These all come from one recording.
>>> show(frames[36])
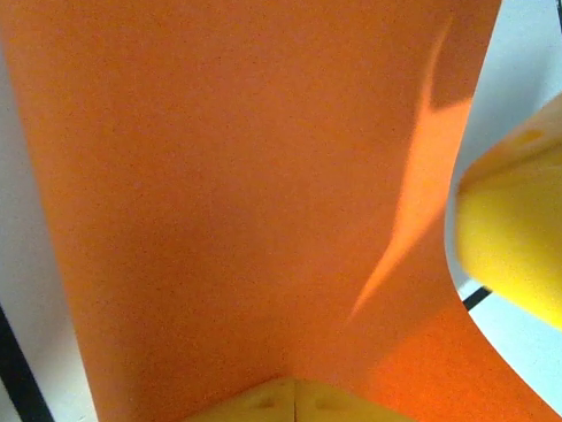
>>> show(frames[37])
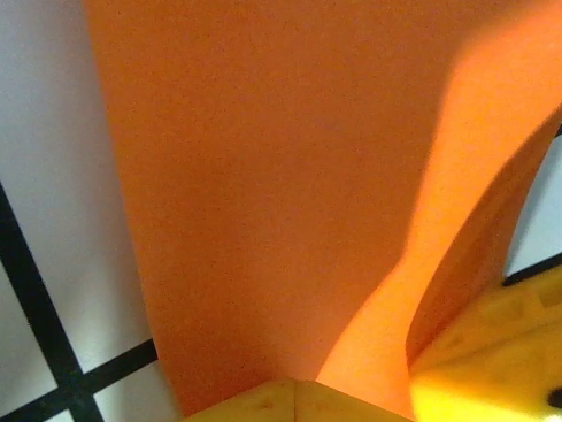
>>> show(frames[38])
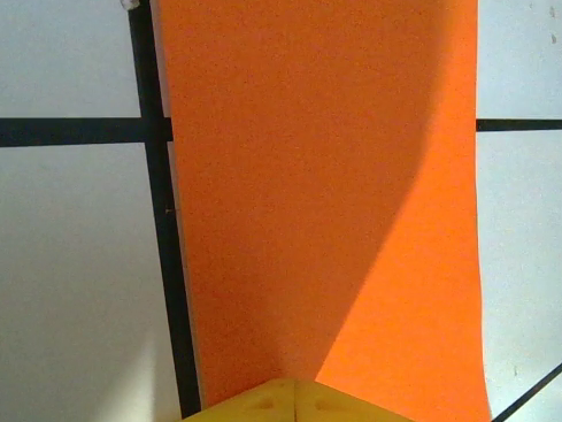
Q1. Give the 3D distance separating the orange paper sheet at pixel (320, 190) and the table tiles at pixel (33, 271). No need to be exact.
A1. roughly 6 cm

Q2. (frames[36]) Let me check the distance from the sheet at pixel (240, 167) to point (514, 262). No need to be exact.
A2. roughly 5 cm

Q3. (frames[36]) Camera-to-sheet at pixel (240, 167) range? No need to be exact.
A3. roughly 9 cm

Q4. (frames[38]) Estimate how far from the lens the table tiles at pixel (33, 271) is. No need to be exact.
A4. roughly 6 cm

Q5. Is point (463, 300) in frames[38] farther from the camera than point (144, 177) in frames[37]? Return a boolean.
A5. true

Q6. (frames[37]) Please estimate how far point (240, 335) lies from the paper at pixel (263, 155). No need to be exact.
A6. roughly 3 cm

